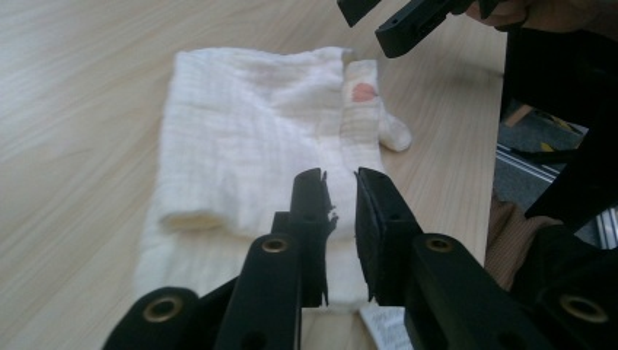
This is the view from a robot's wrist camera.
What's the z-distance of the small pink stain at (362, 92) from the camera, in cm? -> 21.0 cm
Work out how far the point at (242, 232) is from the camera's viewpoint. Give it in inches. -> 6.7 in
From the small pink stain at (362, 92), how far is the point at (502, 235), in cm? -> 19.3 cm
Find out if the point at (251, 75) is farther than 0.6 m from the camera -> no
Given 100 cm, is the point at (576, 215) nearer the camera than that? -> yes
